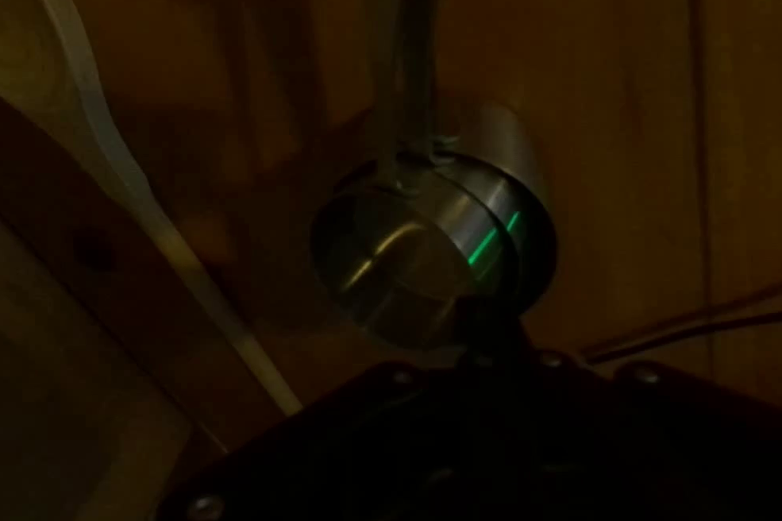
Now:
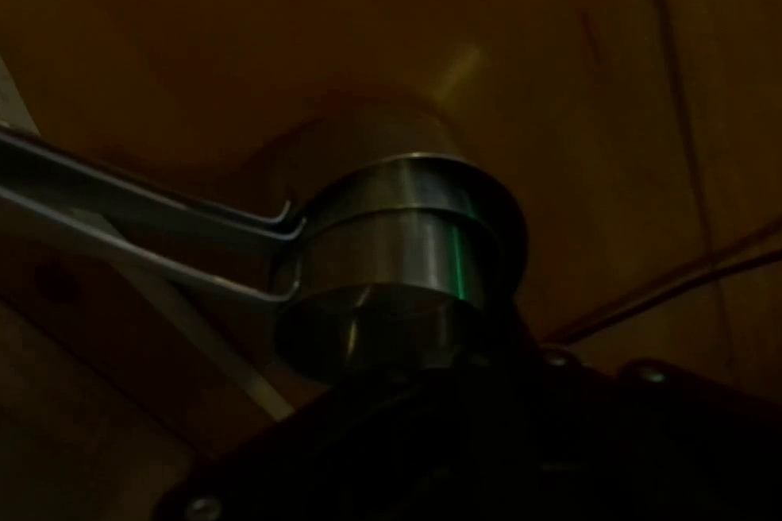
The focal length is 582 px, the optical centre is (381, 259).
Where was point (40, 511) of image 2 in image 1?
[49, 464]
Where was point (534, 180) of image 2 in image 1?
[559, 221]
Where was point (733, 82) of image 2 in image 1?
[751, 160]
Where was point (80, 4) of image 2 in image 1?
[174, 7]
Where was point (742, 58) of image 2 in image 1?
[762, 141]
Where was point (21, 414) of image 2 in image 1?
[43, 371]
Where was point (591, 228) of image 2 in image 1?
[604, 270]
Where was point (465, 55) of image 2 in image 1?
[516, 102]
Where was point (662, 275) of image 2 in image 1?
[661, 321]
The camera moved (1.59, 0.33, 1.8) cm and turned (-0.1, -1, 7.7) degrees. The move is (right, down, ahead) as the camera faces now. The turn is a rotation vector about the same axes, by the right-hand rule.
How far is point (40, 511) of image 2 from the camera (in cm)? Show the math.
Same point in image 1: (49, 464)
Lens distortion: small
Without the rotation = (49, 464) rotated by (0.1, 1, -7.7) degrees = (92, 502)
Disparity in x = 92 - 40 = 52 px
Pixels from centre = 92 - 381 = -289 px
Depth = (focal length × move right - pixels from centre × move ahead) / disparity = (582 × 1.59 - (-289) × 1.8) / 52 = (925.38 - (-520.2)) / 52 = 1445.58 / 52 = 27.8 cm
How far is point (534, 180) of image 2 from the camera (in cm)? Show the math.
Same point in image 1: (559, 221)
Lens distortion: small
Without the rotation = (559, 221) rotated by (0.1, 1, -7.7) degrees = (563, 195)
Disparity in x = 563 - 534 = 29 px
Pixels from centre = 563 - 381 = 182 px
Depth = (focal length × move right - pixels from centre × move ahead) / disparity = (582 × 1.59 - 182 × 1.8) / 29 = (925.38 - 327.6) / 29 = 597.78 / 29 = 20.6 cm
